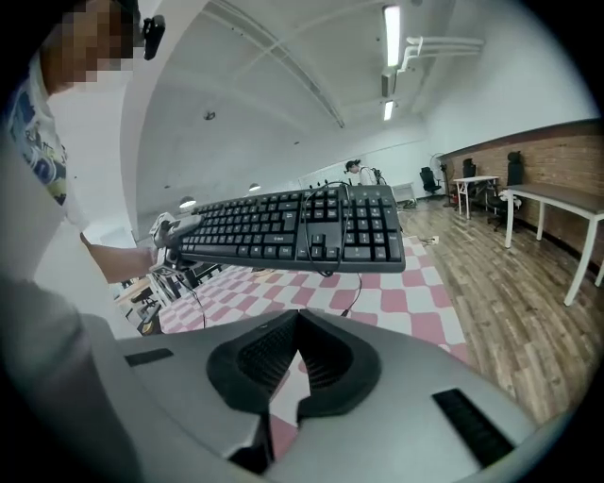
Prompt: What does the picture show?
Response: A black computer keyboard is held up in front of a gripper camera in a large room with desks and a checkered table surface.

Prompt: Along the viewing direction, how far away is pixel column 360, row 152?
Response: 497.3 cm

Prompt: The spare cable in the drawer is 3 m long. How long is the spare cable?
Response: 3 m

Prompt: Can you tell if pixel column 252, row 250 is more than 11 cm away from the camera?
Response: yes

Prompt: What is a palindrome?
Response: A palindrome is a word or phrase that reads the same forwards and backwards.

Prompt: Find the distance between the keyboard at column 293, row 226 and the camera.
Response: 20.7 cm

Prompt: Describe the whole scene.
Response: A gripper with dark jaws faces a black keyboard held above a pink and white checkered surface. Behind it is a large room with white walls, ceiling lights and a wood-look floor. Tables and black chairs stand along a brick wall on the right.

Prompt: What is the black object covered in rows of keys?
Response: It is a computer keyboard.

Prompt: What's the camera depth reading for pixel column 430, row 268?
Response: 35.4 cm

